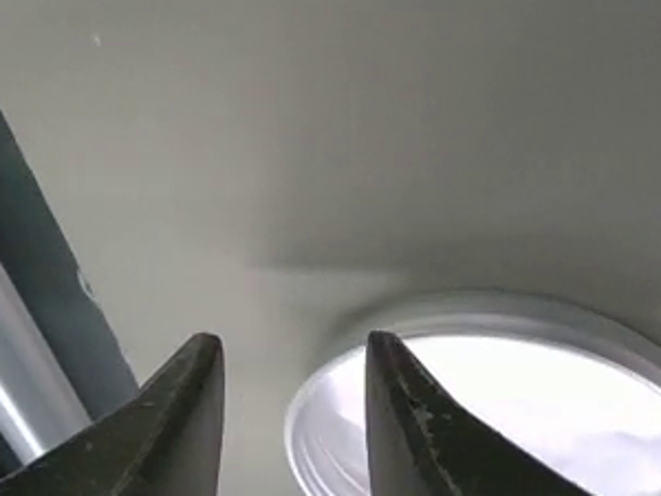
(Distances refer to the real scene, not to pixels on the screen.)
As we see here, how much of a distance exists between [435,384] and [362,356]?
0.054 metres

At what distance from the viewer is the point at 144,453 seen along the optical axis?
0.091 metres

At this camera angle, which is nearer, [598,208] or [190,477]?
[190,477]

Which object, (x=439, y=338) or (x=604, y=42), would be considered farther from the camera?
(x=439, y=338)

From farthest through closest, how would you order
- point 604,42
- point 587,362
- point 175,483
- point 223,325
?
point 223,325
point 587,362
point 604,42
point 175,483

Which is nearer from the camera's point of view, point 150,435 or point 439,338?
point 150,435

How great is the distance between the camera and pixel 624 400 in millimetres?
158

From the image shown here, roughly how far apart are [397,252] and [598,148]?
4.0 centimetres

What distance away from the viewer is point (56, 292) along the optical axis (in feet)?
0.693

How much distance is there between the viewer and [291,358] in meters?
0.180

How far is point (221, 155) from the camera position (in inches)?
5.87

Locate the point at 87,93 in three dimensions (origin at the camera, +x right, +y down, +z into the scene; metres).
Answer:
(-0.042, -0.027, 0.148)

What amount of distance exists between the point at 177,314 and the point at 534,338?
0.243ft

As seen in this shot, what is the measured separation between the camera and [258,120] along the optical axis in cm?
14.2

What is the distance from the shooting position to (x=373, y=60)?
0.129m

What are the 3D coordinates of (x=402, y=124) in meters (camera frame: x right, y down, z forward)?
(0.011, -0.019, 0.135)

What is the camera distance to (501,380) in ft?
0.535

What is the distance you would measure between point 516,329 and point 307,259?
0.130 feet

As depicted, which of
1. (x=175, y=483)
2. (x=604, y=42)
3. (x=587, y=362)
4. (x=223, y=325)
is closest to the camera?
(x=175, y=483)

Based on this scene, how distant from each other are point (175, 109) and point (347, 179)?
0.031m

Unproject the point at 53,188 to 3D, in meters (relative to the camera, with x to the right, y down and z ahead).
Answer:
(-0.053, -0.011, 0.165)

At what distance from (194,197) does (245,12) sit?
4.0 cm

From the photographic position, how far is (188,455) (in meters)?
0.104
